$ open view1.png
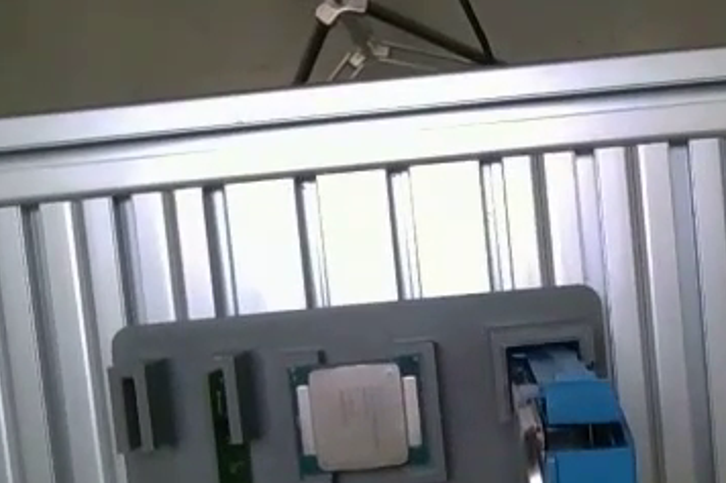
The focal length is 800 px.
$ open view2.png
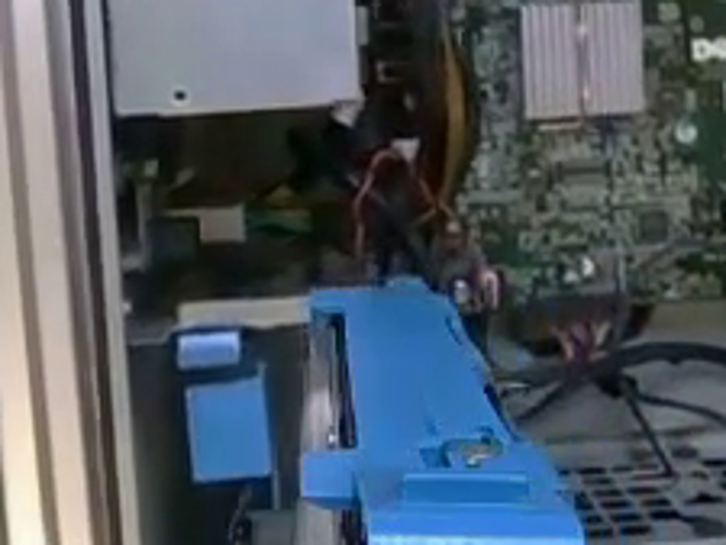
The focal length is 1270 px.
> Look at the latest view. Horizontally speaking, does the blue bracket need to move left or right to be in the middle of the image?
right
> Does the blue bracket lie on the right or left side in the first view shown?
right
